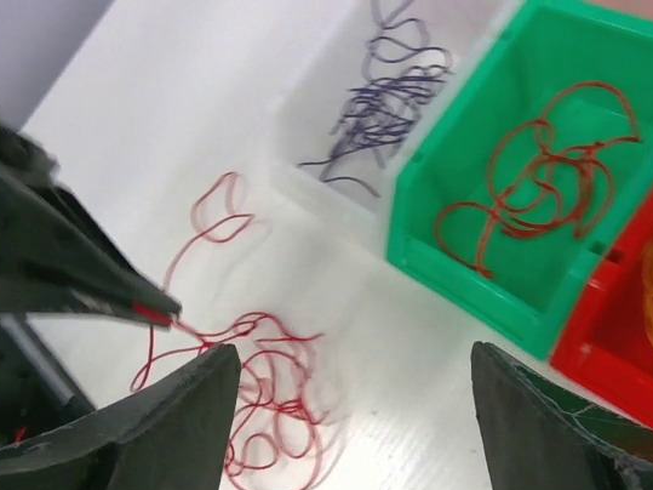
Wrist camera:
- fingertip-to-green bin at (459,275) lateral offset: Right: 6.2 centimetres
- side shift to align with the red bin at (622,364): Right: 13.6 centimetres
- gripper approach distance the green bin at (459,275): 12.2 centimetres
